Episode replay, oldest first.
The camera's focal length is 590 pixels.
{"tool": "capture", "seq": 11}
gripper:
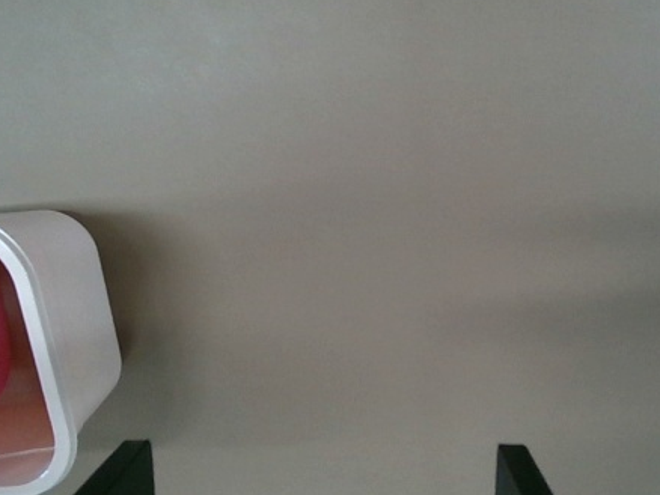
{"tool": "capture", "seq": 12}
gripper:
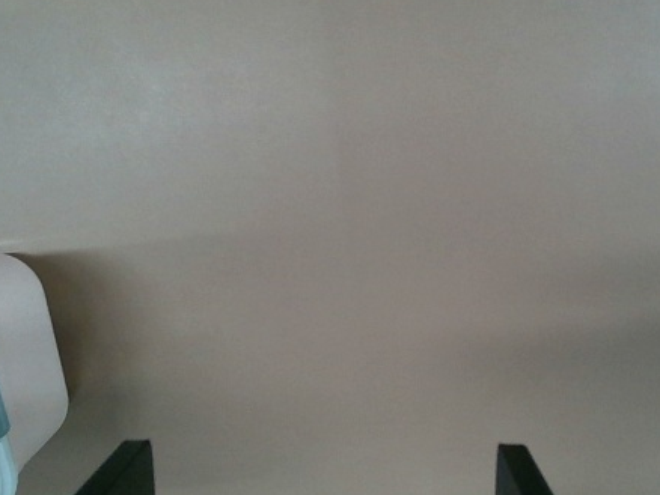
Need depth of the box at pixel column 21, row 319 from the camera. Looks like 53.5 cm.
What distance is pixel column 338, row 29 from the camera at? Looks like 53.0 cm.
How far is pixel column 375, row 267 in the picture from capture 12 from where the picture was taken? It's about 56.2 cm away.
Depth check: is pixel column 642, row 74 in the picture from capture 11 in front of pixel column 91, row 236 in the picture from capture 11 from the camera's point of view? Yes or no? Yes.
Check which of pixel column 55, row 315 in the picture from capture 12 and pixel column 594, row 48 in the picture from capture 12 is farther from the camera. Pixel column 55, row 315 in the picture from capture 12 is the farther one.
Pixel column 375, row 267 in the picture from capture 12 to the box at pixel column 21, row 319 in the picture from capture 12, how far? roughly 32.3 cm
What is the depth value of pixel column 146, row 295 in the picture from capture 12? About 59.0 cm from the camera.
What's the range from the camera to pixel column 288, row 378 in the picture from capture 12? Its depth is about 58.9 cm.
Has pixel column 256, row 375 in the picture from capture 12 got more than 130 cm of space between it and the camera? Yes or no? No.
